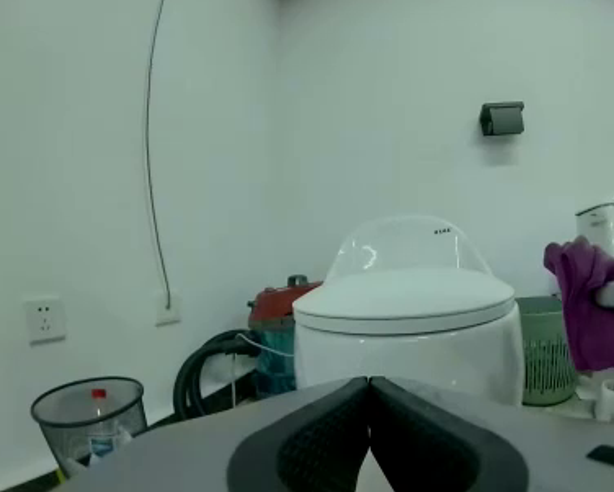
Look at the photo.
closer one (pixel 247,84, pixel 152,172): pixel 152,172
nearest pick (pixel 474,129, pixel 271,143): pixel 474,129
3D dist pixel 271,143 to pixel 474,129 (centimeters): 103.5
